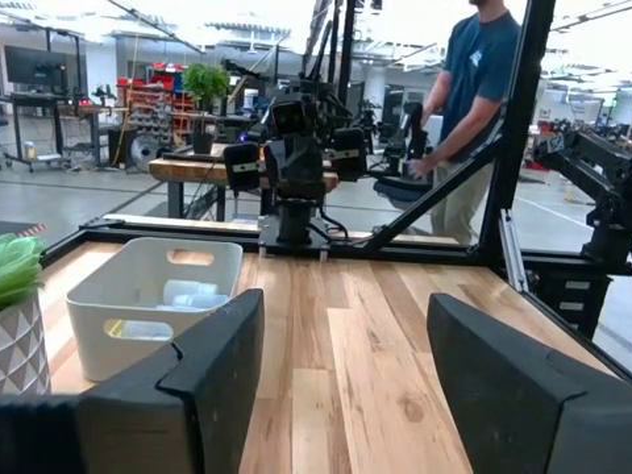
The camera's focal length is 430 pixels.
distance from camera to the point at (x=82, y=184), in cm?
438.8cm

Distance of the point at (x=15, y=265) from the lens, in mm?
262mm

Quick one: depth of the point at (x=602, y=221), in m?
0.795m

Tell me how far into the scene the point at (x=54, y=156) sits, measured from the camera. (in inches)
188.7in

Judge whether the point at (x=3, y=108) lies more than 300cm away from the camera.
yep

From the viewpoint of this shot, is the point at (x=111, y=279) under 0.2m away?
nope

